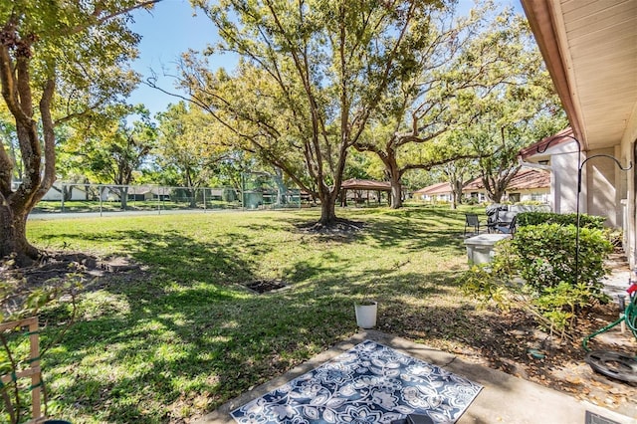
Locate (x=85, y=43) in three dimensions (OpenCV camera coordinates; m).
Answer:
(-4.04, -2.92, 5.22)

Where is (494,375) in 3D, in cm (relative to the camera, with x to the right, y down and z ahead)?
(152, 141, 260)

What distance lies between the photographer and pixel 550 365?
2783mm

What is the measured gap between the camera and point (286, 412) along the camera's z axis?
219 centimetres

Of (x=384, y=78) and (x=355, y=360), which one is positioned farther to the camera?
(x=384, y=78)

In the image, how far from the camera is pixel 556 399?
7.42ft

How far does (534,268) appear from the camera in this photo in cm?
380

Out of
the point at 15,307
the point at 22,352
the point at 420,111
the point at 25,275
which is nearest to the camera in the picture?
the point at 22,352

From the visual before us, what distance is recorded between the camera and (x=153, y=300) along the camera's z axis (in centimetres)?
491

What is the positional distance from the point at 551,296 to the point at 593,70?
2.29 metres

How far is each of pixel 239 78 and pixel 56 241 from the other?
730 cm

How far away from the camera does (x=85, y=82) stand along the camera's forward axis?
641 cm

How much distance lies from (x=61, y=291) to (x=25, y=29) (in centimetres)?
447

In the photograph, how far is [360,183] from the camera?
28.2m

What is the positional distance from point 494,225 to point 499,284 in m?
6.28

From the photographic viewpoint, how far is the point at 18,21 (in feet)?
13.5

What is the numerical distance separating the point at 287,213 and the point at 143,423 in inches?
575

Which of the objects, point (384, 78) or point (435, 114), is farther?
point (435, 114)

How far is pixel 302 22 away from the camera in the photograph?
788cm

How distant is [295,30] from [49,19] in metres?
5.53

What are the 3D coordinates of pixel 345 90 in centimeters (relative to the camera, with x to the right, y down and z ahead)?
(83, -370, 915)

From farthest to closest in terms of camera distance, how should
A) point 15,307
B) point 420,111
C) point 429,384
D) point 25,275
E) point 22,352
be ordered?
point 420,111
point 25,275
point 15,307
point 22,352
point 429,384

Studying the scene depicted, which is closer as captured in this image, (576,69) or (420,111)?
(576,69)
